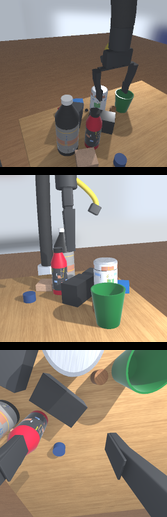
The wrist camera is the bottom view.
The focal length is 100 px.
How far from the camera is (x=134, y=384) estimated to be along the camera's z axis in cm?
20.2

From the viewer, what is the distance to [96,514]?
2.274 m

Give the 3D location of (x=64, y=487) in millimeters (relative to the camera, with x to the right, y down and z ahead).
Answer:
(-84, 229, 408)

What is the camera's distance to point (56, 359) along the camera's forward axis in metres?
0.097

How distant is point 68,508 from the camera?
1.637 ft

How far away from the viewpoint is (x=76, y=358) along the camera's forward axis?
99mm

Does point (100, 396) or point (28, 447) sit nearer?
point (28, 447)

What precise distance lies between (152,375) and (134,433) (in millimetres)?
167

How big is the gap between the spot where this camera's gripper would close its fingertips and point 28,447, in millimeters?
78

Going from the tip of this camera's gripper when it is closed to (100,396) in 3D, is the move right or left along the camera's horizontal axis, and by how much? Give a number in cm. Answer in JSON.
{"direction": "right", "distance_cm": 6.1}

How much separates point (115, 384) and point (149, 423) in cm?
15.8

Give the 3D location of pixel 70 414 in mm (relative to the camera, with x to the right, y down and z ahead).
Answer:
(-26, -37, 189)

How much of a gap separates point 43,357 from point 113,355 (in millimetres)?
140

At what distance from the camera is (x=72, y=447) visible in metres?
0.307

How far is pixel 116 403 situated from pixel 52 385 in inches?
6.55

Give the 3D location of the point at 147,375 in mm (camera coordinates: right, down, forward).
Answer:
(117, -107, 195)

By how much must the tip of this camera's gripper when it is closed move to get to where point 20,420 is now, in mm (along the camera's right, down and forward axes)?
(-146, -43, 136)

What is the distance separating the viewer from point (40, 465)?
1.079 feet

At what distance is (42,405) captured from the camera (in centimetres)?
17.2

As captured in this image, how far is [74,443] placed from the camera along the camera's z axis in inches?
11.86

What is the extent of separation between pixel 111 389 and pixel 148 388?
0.270ft

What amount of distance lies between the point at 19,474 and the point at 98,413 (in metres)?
0.353
